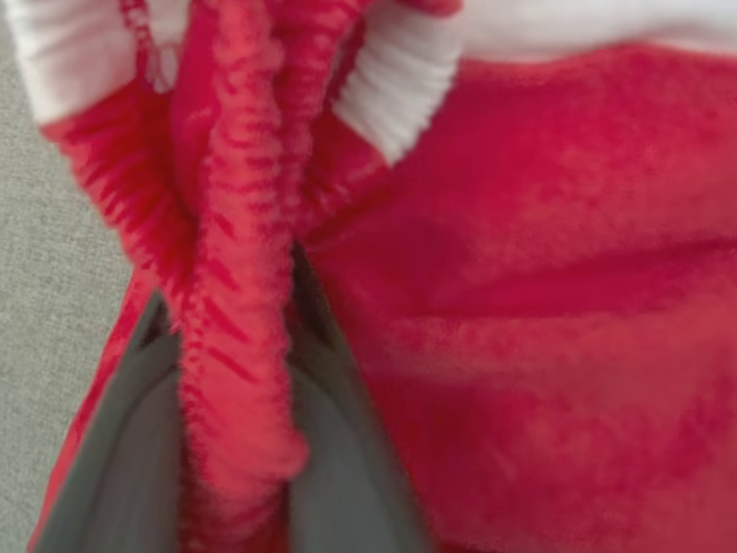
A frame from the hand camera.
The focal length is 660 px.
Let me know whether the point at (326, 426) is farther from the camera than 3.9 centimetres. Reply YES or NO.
YES
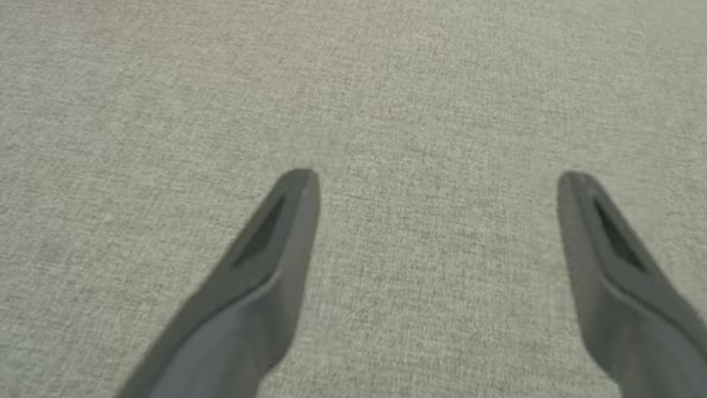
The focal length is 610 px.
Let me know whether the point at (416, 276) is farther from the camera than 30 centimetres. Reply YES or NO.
NO
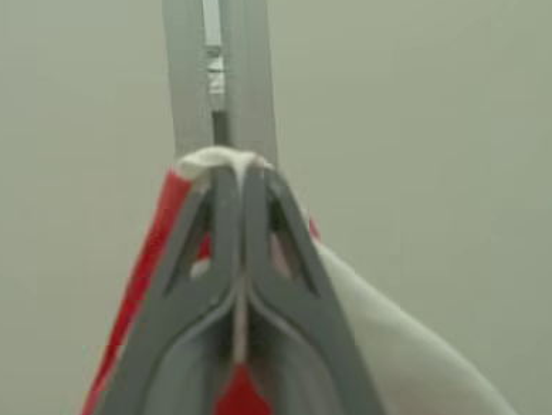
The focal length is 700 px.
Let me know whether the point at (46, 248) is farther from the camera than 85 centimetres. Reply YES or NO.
NO
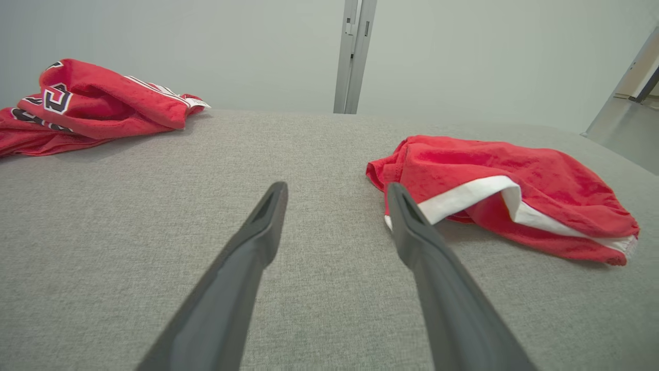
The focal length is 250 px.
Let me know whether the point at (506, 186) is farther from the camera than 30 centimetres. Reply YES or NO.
NO
